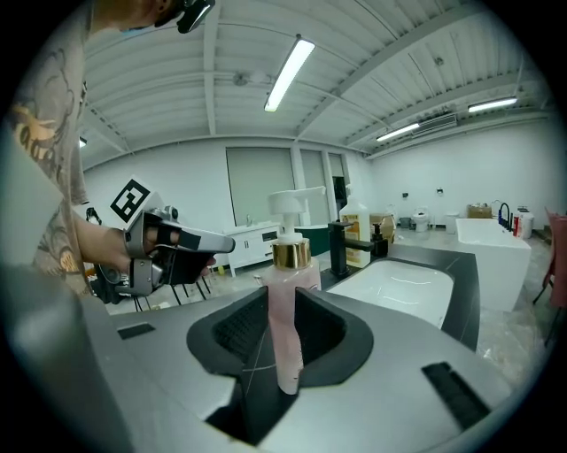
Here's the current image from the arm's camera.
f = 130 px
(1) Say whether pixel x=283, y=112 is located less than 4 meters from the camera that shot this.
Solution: yes
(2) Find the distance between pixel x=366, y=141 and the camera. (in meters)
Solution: About 3.34 meters.
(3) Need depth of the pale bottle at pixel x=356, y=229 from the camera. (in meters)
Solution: The camera is 0.44 meters from the pale bottle at pixel x=356, y=229.
